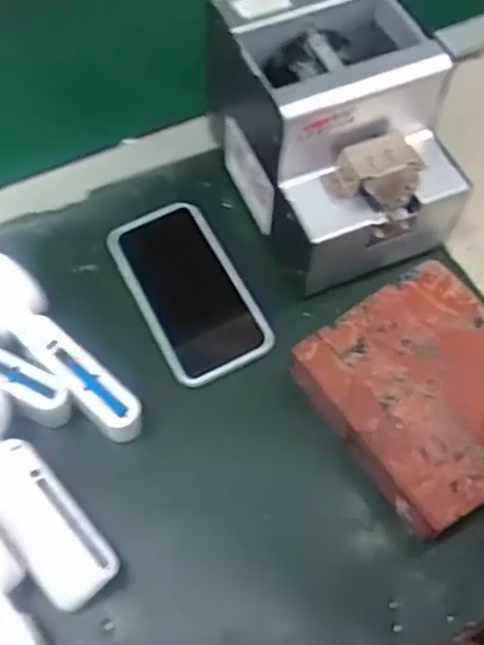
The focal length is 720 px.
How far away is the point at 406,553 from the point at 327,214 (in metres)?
0.22

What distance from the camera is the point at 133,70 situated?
0.98 m

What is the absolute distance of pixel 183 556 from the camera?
1.500 ft

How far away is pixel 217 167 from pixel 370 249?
152 millimetres

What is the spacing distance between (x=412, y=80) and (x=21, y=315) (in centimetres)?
30.5

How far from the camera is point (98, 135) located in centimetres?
109.4

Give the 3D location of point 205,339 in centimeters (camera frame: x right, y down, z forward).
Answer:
(-2.6, 1.2, 51.7)

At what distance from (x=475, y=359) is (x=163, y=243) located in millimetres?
241

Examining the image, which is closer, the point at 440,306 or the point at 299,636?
the point at 299,636

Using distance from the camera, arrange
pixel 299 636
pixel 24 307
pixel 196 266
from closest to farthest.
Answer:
1. pixel 299 636
2. pixel 24 307
3. pixel 196 266

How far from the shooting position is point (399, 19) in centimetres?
50.3

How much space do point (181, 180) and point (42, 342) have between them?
186 mm

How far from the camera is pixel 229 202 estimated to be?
581 millimetres

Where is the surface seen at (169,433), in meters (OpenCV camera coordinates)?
(-0.050, 0.076, 0.493)

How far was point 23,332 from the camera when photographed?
484 mm

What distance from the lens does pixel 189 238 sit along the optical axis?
0.55 m

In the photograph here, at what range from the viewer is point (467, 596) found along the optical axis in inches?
17.63

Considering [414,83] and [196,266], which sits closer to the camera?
[414,83]

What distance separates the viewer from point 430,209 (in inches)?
19.57

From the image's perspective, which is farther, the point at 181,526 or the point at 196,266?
the point at 196,266

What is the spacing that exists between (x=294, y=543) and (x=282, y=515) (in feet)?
0.06

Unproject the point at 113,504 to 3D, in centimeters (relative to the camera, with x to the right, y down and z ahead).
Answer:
(-8.3, 11.7, 46.6)

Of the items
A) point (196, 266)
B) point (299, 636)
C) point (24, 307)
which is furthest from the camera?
point (196, 266)
